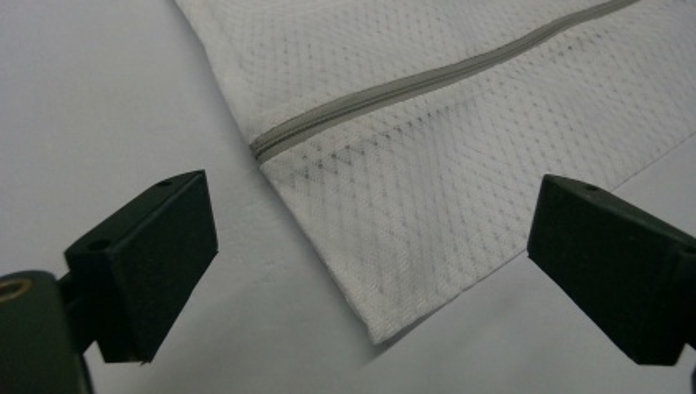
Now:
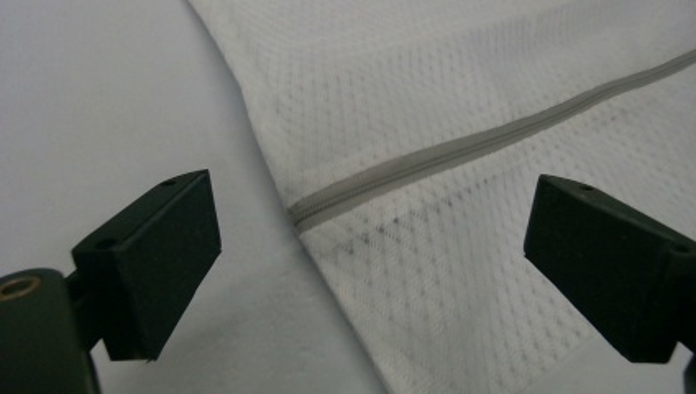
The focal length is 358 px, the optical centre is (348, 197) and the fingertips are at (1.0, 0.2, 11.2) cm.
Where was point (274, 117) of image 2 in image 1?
[237, 71]
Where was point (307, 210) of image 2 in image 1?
[266, 144]
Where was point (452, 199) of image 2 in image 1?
[402, 126]
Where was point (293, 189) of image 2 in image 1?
[252, 127]
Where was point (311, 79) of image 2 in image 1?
[271, 36]
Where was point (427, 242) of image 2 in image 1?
[376, 162]
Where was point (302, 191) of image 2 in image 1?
[261, 128]
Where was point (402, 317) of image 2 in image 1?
[352, 226]
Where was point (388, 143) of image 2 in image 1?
[340, 83]
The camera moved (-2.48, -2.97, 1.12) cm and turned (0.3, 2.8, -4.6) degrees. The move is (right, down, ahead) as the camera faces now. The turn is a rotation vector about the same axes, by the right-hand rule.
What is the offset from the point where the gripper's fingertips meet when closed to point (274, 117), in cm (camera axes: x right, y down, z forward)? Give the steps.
Match in image 1: (237, 71)
Lens distortion: small
Corrected for the turn = (237, 71) rotated by (-0.3, -2.8, 4.6) degrees = (228, 62)
Shift in y = 62 − 117 = -55 px
Pixels from centre = 62 − 197 = -135 px
Depth = (focal length × move down − pixels from centre × move ahead) / shift = (358 × (-2.97) − (-135) × 1.12) / (-55) = (-1063.26 − (-151.2)) / (-55) = -912.06 / (-55) = 16.6 cm
Right of the camera = (x − centre x) × depth / focal length = (274 − 348) × 16.6 / 358 = -3.4 cm
Down from the camera = (y − centre y) × depth / focal length = (117 − 197) × 16.6 / 358 = -3.7 cm
Offset = (right, down, depth) − fingertips = (-3.4, -3.7, 16.6) − (1.0, 0.2, 11.2) = (-4.4, -3.9, 5.4) cm
If I closed now, would that point be between the fingertips? no
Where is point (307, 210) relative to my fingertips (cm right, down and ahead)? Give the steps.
Match in image 1: (266, 144)
Lens distortion: small
Corrected for the turn = (266, 144) rotated by (-0.3, -2.8, 4.6) degrees = (252, 138)
Shift in y = 138 − 210 = -72 px
Pixels from centre = 138 − 197 = -59 px
Depth = (focal length × move down − pixels from centre × move ahead) / shift = (358 × (-2.97) − (-59) × 1.12) / (-72) = (-1063.26 − (-66.08)) / (-72) = -997.18 / (-72) = 13.8 cm
Right of the camera = (x − centre x) × depth / focal length = (307 − 348) × 13.8 / 358 = -1.6 cm
Down from the camera = (y − centre y) × depth / focal length = (210 − 197) × 13.8 / 358 = 0.5 cm
Offset = (right, down, depth) − fingertips = (-1.6, 0.5, 13.8) − (1.0, 0.2, 11.2) = (-2.6, 0.3, 2.6) cm
If I closed now, would that point be between the fingertips? no
